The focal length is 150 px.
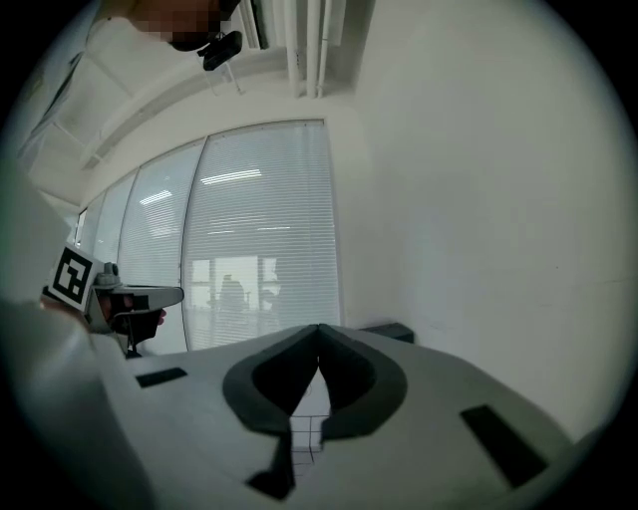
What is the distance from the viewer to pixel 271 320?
0.821 m

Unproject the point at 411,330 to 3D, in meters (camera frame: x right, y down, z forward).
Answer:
(0.415, 0.346, 0.573)

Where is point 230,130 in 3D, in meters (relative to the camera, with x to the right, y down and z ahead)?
(-0.776, -1.081, 0.992)

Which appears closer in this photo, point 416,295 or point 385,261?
point 416,295

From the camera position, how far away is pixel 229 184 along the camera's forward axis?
922 mm

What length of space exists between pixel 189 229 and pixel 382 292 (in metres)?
1.344

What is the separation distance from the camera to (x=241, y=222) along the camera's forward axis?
0.889 metres

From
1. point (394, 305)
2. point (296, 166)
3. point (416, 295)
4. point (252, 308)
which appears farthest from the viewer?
point (296, 166)

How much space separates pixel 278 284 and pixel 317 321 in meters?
0.311

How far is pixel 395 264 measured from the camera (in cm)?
73.2

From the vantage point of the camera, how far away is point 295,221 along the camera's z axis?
89.7 cm

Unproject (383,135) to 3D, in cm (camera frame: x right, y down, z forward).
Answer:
(37.0, -67.9, 69.9)

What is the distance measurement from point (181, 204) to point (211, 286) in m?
0.689

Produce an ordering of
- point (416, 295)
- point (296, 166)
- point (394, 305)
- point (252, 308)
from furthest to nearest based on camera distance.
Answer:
point (296, 166) > point (252, 308) > point (394, 305) > point (416, 295)

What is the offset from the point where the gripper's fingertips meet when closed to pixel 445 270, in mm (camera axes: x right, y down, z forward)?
(419, 2, 300)

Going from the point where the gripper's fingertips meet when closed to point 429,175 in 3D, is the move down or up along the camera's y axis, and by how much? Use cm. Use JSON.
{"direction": "up", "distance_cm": 33.7}

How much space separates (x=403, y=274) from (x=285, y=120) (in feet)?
4.701

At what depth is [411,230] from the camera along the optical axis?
58.7 cm

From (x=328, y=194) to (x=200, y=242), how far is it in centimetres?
91.3

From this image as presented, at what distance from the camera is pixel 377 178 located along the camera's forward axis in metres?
0.861

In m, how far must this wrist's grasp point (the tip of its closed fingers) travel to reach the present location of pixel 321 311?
0.779

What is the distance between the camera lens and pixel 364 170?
917 mm

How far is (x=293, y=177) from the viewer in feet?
3.072

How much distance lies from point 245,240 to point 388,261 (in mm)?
856

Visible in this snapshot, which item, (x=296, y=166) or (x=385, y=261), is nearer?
(x=385, y=261)

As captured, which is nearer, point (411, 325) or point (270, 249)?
point (411, 325)

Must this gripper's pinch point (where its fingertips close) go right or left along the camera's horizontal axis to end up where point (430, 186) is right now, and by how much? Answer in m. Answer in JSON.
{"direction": "right", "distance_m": 0.409}
